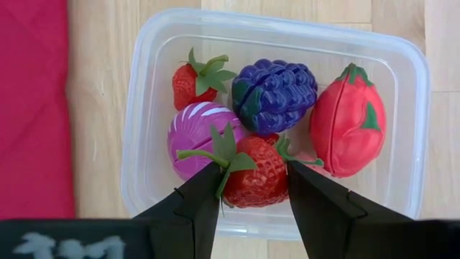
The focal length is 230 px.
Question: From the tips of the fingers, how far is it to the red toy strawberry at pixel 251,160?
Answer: 2.0cm

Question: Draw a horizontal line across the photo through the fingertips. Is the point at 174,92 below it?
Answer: no

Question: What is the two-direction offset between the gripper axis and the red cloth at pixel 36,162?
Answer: 15.1cm left; 2.4cm down

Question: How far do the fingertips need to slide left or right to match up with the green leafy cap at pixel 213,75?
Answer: 2.2cm left

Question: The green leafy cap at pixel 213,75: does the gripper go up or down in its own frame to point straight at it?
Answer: up

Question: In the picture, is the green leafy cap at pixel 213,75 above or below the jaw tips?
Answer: above

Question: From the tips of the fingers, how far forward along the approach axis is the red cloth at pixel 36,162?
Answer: 5.1cm

